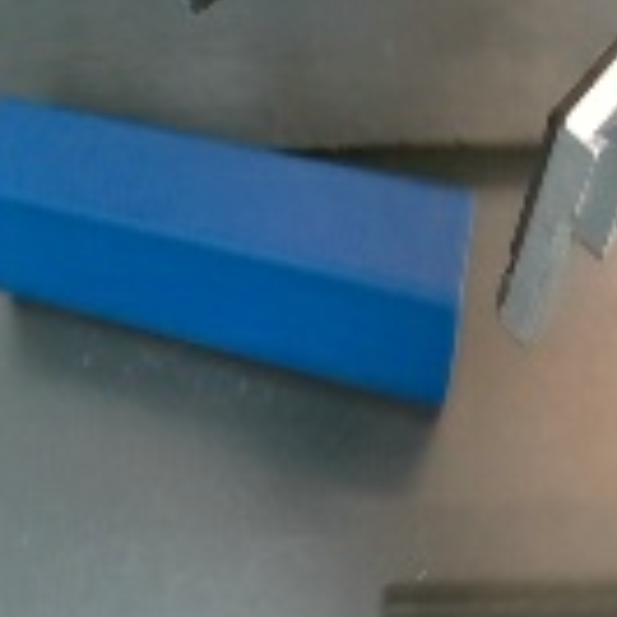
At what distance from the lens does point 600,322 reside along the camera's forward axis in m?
0.229

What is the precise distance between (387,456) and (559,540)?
0.050m

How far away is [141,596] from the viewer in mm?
205

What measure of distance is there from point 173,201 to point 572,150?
0.117 m

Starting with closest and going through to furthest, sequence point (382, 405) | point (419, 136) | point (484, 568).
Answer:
point (484, 568)
point (382, 405)
point (419, 136)

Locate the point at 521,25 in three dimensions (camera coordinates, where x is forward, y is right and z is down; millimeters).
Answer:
(239, 71, -71)

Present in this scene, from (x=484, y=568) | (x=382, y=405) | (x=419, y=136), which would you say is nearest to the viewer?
(x=484, y=568)

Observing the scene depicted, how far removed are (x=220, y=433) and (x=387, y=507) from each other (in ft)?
0.173

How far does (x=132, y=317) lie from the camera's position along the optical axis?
0.212 m

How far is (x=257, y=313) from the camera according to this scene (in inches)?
7.87

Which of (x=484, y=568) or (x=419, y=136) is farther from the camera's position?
(x=419, y=136)

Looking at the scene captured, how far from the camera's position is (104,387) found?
9.10 inches

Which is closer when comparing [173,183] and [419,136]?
[173,183]

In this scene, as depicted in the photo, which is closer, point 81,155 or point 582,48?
point 81,155

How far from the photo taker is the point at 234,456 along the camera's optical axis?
0.719ft

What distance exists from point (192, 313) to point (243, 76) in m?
0.074

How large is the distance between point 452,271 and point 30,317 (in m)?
0.142

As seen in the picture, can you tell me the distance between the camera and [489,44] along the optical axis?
241mm

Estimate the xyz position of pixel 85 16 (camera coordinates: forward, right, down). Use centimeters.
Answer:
(24.6, -7.7, -7.5)

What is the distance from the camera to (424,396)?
0.641 feet

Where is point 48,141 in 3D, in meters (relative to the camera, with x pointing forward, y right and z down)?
(0.213, -0.077, -0.037)

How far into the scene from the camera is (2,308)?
24.5cm
